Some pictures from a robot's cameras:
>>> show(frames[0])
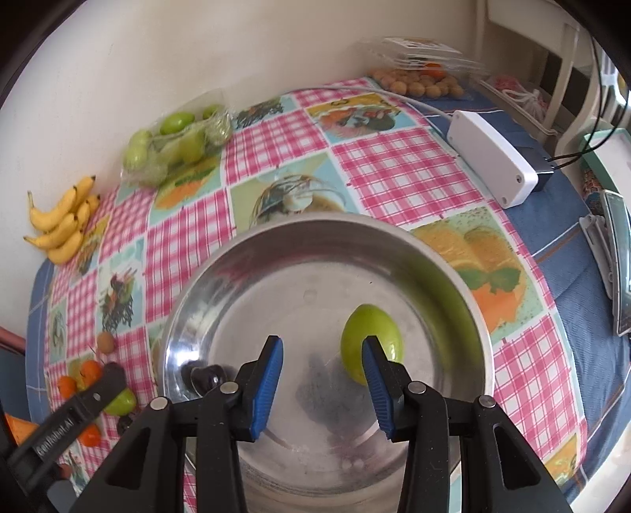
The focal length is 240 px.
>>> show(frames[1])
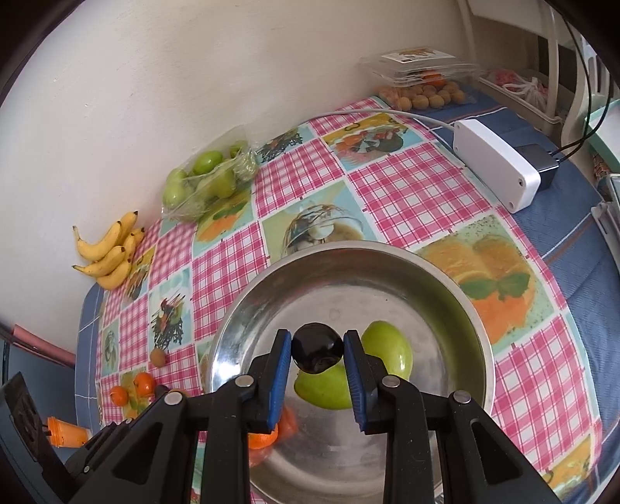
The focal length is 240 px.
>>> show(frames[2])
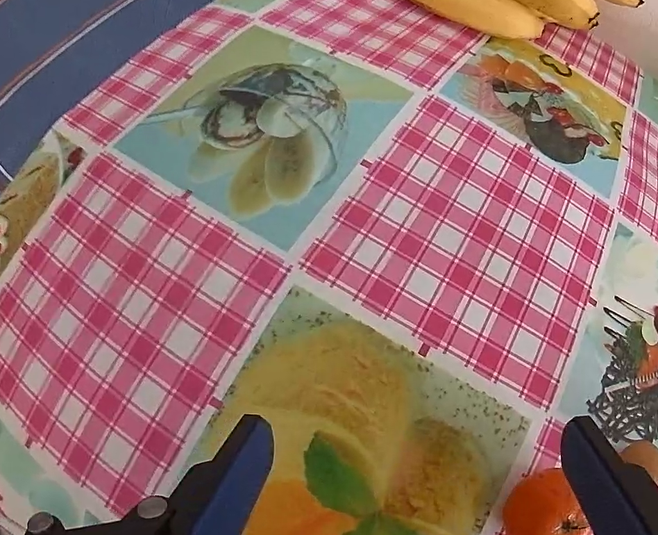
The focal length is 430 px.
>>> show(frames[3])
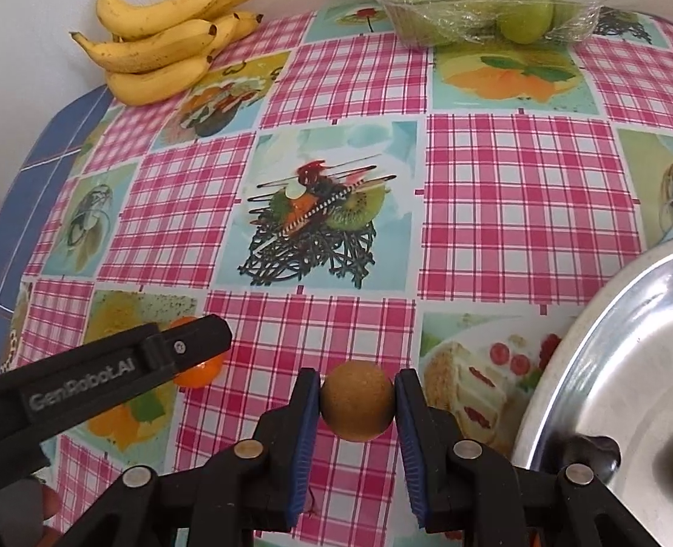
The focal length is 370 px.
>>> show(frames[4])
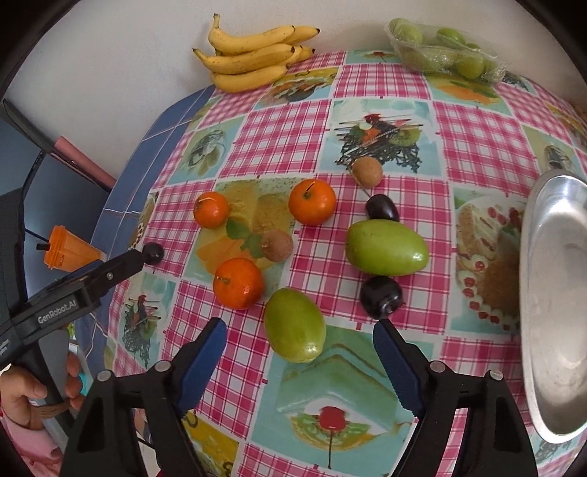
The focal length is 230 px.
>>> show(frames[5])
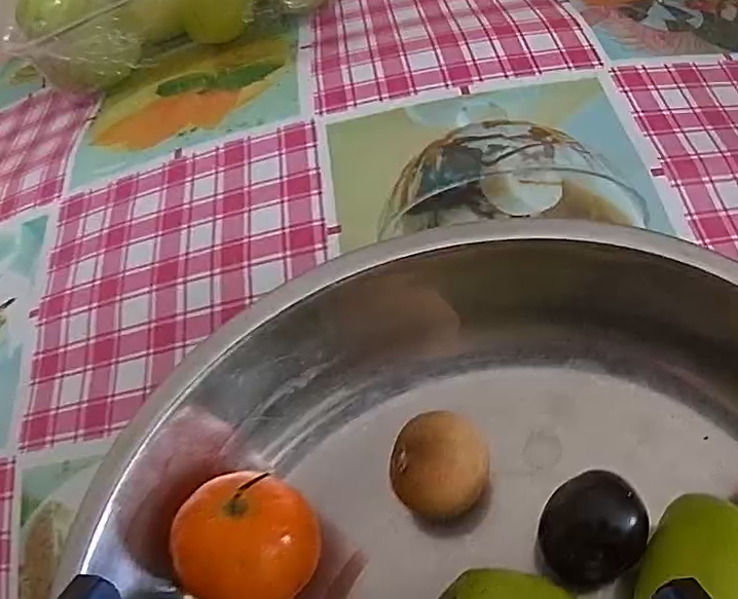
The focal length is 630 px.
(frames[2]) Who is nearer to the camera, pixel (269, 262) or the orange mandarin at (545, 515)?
The orange mandarin at (545, 515)
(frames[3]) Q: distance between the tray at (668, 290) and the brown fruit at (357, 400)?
150 mm
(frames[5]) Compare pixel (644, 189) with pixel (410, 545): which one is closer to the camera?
Pixel (410, 545)
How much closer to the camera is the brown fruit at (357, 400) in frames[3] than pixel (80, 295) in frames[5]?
123 mm
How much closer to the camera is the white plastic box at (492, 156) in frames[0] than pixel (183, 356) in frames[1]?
88 mm
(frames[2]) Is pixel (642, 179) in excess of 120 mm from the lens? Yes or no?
Yes
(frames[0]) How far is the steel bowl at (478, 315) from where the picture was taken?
128 mm
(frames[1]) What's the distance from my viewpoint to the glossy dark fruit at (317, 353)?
115 mm
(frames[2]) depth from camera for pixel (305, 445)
149 mm
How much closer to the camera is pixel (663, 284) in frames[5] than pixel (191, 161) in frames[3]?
119 mm
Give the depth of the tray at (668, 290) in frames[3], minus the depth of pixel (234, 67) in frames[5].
-176 mm
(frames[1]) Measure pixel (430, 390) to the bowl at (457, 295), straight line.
76 mm
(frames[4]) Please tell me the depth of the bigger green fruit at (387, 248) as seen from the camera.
127 mm
